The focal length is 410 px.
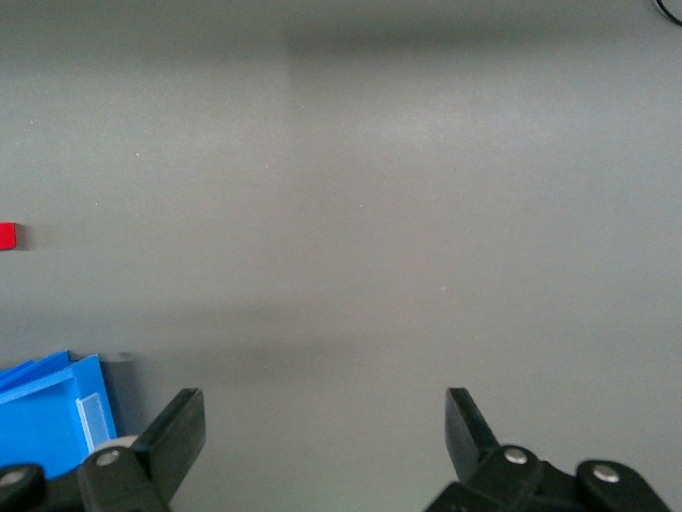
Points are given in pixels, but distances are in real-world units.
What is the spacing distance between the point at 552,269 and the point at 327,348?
1.091 ft

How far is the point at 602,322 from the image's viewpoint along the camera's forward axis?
57.5 cm

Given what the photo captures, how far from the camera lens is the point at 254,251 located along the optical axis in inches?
22.62

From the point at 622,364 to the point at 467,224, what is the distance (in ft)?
1.001

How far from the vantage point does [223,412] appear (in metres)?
0.616

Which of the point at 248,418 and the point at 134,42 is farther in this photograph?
the point at 248,418

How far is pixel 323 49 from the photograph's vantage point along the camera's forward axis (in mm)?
529

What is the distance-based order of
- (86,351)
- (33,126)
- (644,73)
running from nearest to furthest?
(644,73), (33,126), (86,351)

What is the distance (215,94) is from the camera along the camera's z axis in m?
0.542

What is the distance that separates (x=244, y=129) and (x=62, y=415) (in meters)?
0.479

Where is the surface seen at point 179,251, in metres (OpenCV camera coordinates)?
(-0.231, -0.009, 0.578)

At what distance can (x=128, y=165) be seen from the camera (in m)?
0.561

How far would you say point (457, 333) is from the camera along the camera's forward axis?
584 millimetres

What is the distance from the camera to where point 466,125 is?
53.8 centimetres

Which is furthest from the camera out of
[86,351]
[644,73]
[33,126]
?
[86,351]

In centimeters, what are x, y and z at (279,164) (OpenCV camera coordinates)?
(-8.6, -12.5, 55.5)

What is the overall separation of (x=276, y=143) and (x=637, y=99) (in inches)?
18.59

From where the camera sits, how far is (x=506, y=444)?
608mm

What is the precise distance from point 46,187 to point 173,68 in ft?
0.801

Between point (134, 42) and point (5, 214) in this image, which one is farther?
point (5, 214)

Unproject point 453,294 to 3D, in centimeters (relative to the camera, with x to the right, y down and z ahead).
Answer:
(15.3, 5.2, 57.6)

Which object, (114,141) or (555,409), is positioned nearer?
(114,141)

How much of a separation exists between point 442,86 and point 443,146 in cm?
7.6
